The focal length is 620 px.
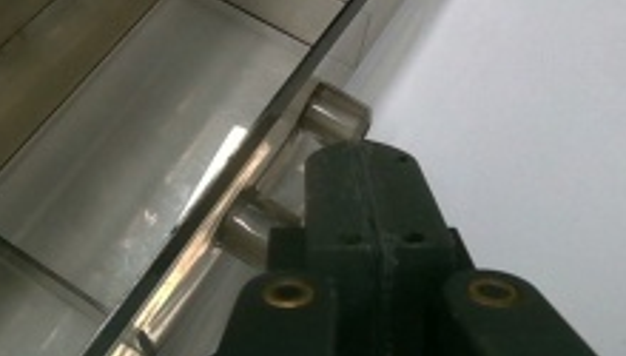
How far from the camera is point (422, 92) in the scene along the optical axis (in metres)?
0.14

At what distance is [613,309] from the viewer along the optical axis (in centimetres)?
12.1

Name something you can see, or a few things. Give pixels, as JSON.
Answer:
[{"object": "small clear drawer handle", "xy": [251, 223]}]

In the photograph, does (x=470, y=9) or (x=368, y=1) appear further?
(x=470, y=9)

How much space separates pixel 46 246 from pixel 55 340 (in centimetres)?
1.7

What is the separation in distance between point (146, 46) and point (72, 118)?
0.02 metres

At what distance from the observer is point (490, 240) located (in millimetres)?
124

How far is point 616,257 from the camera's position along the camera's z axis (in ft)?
0.41

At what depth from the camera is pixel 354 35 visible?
0.12 meters

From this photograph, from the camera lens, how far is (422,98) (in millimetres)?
138

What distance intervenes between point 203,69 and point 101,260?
1.84 inches

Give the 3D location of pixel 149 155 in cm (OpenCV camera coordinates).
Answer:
(-3.3, -0.5, 12.3)

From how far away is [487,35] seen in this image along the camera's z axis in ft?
0.49

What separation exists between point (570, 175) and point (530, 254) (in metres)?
0.02

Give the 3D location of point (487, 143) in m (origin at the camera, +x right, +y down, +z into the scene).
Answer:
(0.038, -0.007, 0.134)

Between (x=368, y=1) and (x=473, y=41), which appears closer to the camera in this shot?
(x=368, y=1)

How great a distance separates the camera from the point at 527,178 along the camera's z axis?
13.2 cm

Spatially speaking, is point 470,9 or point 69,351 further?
point 470,9
